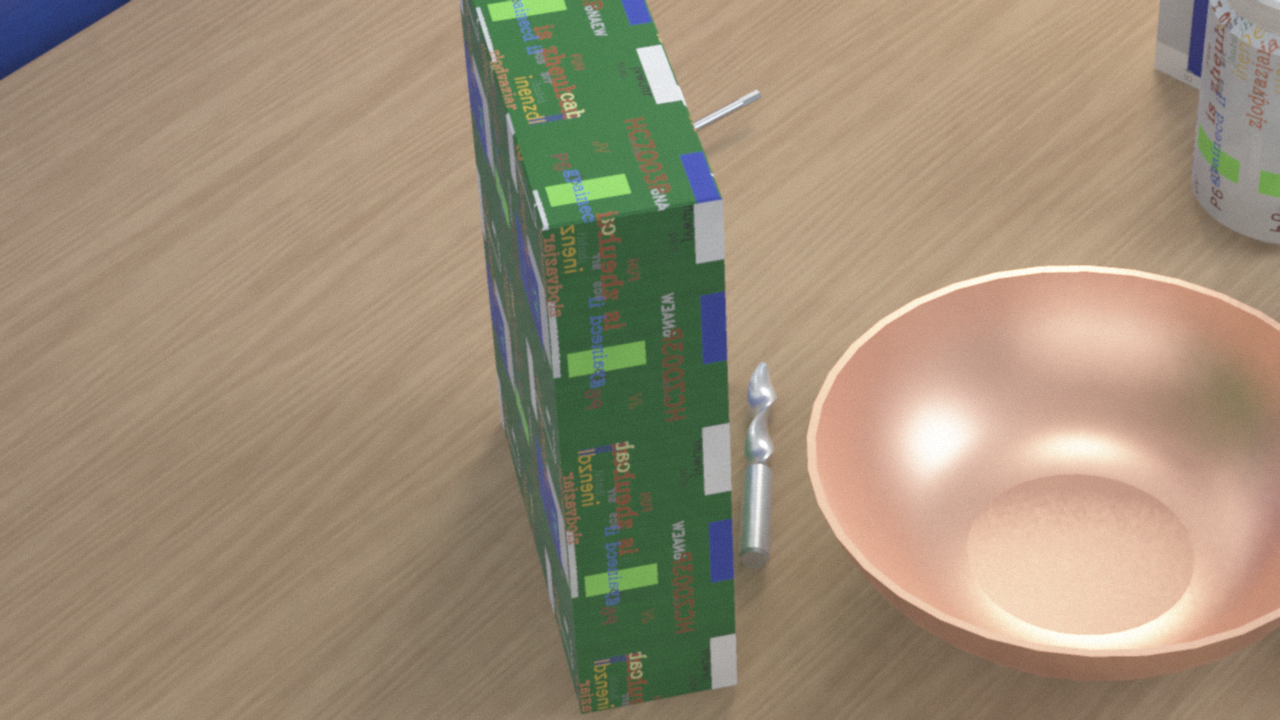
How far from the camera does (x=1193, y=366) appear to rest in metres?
1.100

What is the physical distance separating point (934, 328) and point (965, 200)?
0.458ft

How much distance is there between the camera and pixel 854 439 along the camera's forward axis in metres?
1.073

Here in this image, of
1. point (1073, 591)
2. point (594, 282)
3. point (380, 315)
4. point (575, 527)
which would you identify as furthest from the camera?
point (380, 315)

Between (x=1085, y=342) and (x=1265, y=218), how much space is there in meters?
0.119

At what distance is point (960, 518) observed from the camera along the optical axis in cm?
108.3

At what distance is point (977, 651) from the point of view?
0.988 meters

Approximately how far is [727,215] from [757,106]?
7.5 cm

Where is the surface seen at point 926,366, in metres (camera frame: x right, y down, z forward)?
(0.106, 0.002, 1.101)

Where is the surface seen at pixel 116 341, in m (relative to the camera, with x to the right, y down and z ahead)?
(-0.207, -0.007, 1.183)

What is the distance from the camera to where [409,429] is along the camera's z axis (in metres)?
1.138

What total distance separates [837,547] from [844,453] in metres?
0.038

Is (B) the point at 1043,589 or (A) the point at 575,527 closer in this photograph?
(A) the point at 575,527

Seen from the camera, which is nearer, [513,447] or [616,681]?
[616,681]

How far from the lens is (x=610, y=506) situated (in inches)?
37.94

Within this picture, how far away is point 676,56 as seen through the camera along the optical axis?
51.56 inches

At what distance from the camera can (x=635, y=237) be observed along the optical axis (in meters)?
0.892

